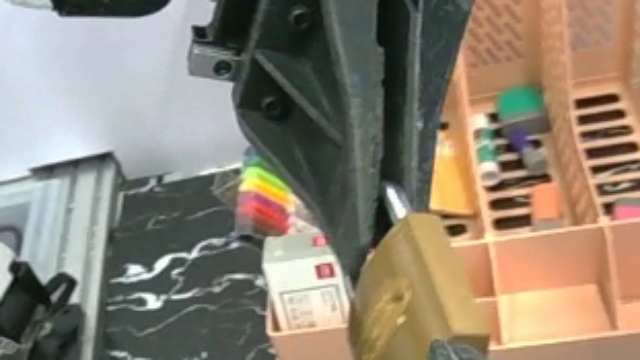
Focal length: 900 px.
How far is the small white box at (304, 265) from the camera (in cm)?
64.9
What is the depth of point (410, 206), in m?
0.230
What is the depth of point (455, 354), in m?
0.133
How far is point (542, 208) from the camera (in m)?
0.751
